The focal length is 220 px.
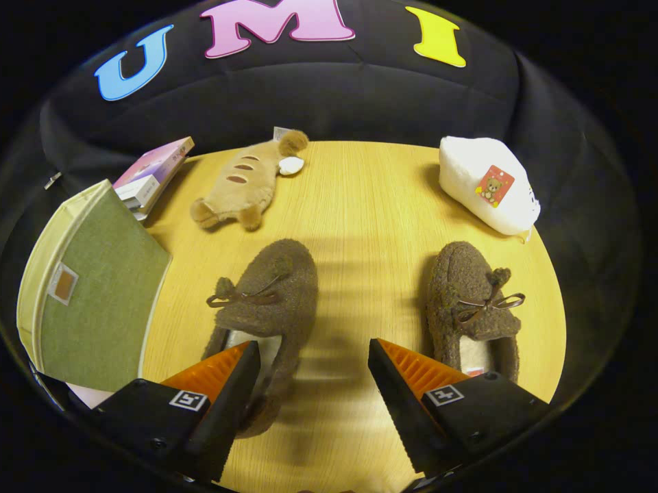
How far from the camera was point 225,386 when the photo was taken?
0.253 ft

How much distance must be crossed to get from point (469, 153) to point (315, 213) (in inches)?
10.04

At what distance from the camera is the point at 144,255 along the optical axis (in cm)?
22.2

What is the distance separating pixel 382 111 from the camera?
47.9 centimetres

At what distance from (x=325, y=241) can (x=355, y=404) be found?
22.3 centimetres

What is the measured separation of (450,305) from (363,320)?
0.299 ft

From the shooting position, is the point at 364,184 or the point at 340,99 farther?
the point at 340,99

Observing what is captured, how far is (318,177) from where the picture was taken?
399 mm

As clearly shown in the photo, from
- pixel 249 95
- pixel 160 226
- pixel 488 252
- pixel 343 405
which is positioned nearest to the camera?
pixel 343 405

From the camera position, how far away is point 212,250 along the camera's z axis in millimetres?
295

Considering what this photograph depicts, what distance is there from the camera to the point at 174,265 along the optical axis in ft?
0.92

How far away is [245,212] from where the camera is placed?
298 mm

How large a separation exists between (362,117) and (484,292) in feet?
1.80

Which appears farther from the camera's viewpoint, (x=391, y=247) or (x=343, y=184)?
(x=343, y=184)

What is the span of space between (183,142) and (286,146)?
0.866ft

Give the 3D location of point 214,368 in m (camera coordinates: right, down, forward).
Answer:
(-0.061, 0.075, 0.092)

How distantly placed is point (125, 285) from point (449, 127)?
0.82 metres

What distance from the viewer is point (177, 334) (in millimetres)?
211

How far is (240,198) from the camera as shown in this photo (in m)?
0.29

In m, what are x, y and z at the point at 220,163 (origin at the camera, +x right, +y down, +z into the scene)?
(-0.266, -0.242, 0.478)

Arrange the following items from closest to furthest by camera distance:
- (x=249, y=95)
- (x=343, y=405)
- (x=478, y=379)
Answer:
1. (x=478, y=379)
2. (x=343, y=405)
3. (x=249, y=95)

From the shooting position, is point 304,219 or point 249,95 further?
point 249,95

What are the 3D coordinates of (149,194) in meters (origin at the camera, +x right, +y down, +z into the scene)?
(-0.306, -0.109, 0.287)
